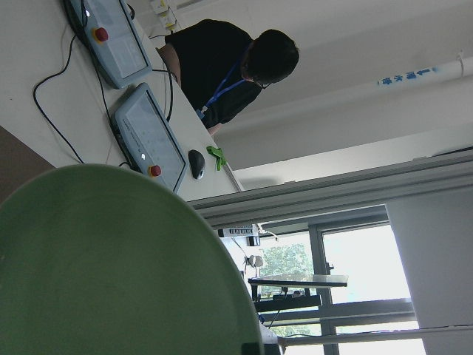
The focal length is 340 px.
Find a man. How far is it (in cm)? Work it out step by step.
Pixel: (222, 68)
Edges: (208, 19), (256, 95)
Span in pixels = √((256 − 208)² + (95 − 19)²) = 90 px
True span ≈ 41.0 cm
Depth = focal length × true span ÷ span in pixels = 340 × 41.0 ÷ 90 = 154.9 cm
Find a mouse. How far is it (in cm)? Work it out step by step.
Pixel: (196, 158)
Edges: (194, 149), (200, 178)
Span in pixels = √((200 − 194)² + (178 − 149)²) = 30 px
True span ≈ 10.6 cm
Depth = focal length × true span ÷ span in pixels = 340 × 10.6 ÷ 30 = 120.1 cm
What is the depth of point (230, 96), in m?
1.601
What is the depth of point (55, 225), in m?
0.197
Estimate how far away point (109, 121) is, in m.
0.815
